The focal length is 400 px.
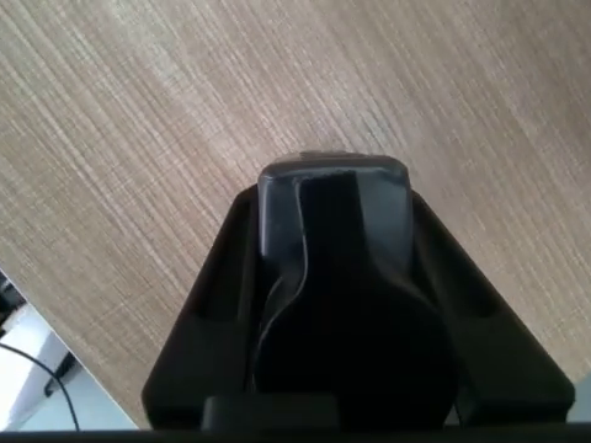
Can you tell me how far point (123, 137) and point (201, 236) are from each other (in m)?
0.06

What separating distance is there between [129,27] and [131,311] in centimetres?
12.9

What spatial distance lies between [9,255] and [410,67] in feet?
0.67

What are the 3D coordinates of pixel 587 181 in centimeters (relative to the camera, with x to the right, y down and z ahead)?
(15.3, -2.1, 21.0)

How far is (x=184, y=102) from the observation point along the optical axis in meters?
0.18

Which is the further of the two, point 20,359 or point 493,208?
point 20,359

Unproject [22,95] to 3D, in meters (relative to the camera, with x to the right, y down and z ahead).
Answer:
(-0.119, -0.055, 0.172)

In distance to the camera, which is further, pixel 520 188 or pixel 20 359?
pixel 20 359

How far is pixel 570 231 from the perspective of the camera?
0.21 m

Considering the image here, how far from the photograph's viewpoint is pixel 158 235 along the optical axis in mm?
186

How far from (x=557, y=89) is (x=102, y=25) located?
220mm

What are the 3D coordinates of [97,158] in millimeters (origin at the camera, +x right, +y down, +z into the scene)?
(-89, -29, 179)

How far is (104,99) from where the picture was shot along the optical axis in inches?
6.96

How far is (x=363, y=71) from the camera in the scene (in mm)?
190

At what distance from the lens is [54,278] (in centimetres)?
17.7

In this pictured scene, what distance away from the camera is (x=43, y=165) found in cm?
17.5

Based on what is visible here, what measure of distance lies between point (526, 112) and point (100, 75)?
0.20m

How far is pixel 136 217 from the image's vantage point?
18.3cm

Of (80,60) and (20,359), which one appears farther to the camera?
(20,359)

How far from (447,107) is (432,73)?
18mm

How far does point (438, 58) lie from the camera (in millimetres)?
194
